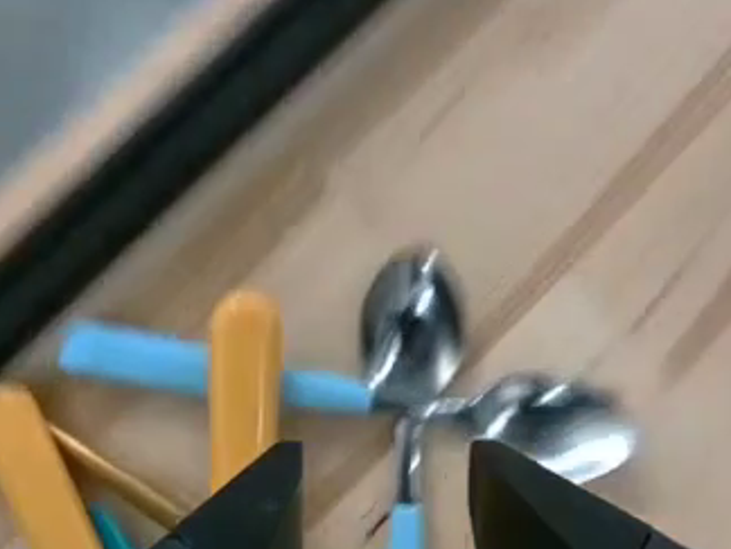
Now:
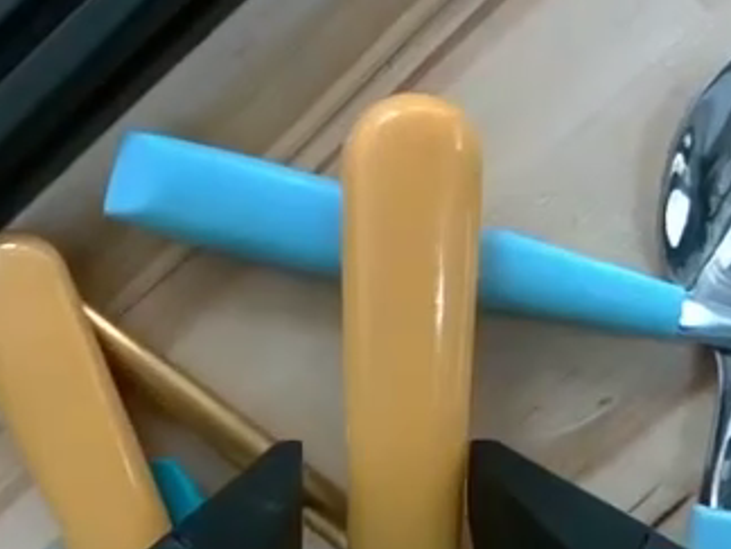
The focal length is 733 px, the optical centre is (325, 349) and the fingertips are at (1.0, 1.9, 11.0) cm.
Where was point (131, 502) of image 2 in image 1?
[83, 540]
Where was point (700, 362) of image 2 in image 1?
[396, 429]
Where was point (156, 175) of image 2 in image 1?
[91, 345]
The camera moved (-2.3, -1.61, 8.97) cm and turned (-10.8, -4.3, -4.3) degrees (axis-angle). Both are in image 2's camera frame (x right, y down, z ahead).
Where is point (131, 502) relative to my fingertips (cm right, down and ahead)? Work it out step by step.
Same point in image 1: (83, 540)
Lens distortion: small
With the camera's turn undone = (83, 540) rotated by (10.8, 4.3, 4.3) degrees = (141, 380)
Disparity in y = 380 - 502 = -122 px
Pixels from centre = 380 - 349 = 31 px
Depth = (focal length * move down - pixels from centre * move ahead) / disparity = (733 * (-1.61) - 31 * 8.97) / (-122) = (-1180.13 - 278.07) / (-122) = -1458.2 / (-122) = 12.0 cm
Right of the camera = (x - centre x) * depth / focal length = (131 - 325) * 12.0 / 733 = -3.2 cm
Down from the camera = (y - centre y) * depth / focal length = (502 - 349) * 12.0 / 733 = 2.5 cm
Offset = (right, down, depth) - fingertips = (-3.2, 2.5, 12.0) - (1.0, 1.9, 11.0) = (-4.2, 0.6, 1.0) cm
Between the fingers? maybe
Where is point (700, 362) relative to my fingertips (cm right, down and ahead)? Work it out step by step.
Same point in image 1: (396, 429)
Lens distortion: small
With the camera's turn undone = (396, 429) rotated by (10.8, 4.3, 4.3) degrees = (451, 298)
Disparity in x = 451 - 700 = -249 px
Pixels from centre = 451 - 325 = 126 px
Depth = (focal length * move right - pixels from centre * move ahead) / disparity = (733 * (-2.3) - 126 * 8.97) / (-249) = (-1685.9 - 1130.22) / (-249) = -2816.12 / (-249) = 11.3 cm
Right of the camera = (x - centre x) * depth / focal length = (700 - 325) * 11.3 / 733 = 5.8 cm
Down from the camera = (y - centre y) * depth / focal length = (362 - 349) * 11.3 / 733 = 0.2 cm
Offset = (right, down, depth) - fingertips = (5.8, 0.2, 11.3) - (1.0, 1.9, 11.0) = (4.8, -1.7, 0.3) cm
Between the fingers? maybe
